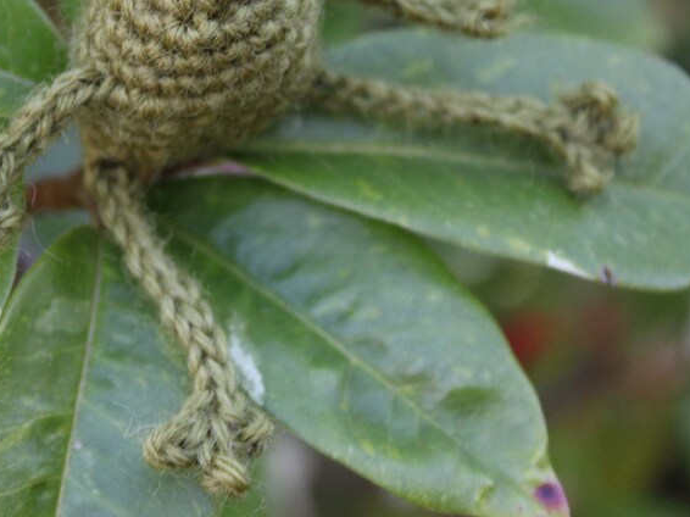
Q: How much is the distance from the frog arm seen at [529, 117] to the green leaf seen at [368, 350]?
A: Approximately 3.5 centimetres
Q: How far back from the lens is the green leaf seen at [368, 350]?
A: Approximately 18.6 centimetres
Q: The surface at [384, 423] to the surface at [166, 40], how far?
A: Approximately 4.9 centimetres
